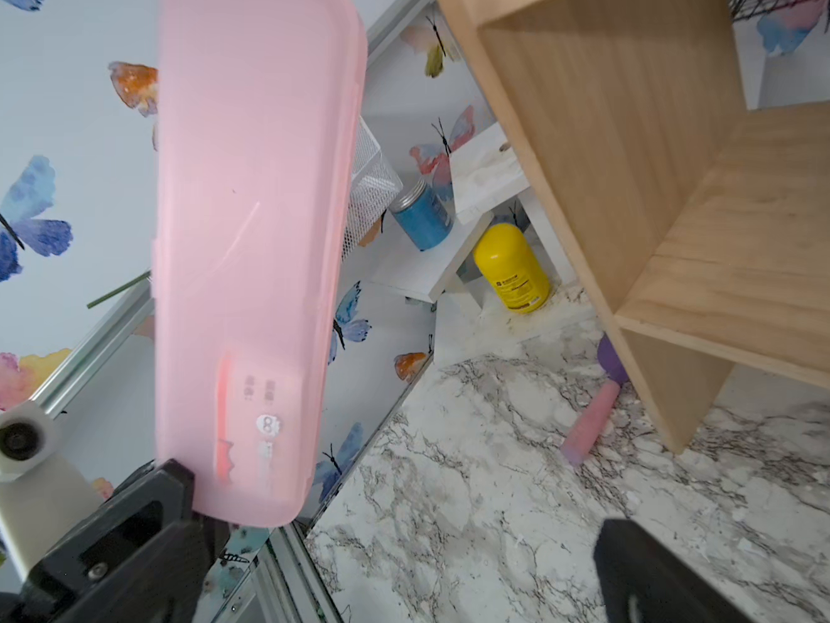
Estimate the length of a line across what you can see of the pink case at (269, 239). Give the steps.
Real span ≈ 7.3 cm
Endpoints: (157, 236), (340, 242)
Span in the image = √((340 − 157)² + (242 − 236)²) = 183 px
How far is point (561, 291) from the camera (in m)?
0.602
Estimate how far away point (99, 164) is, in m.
0.500
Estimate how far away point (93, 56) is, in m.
0.478
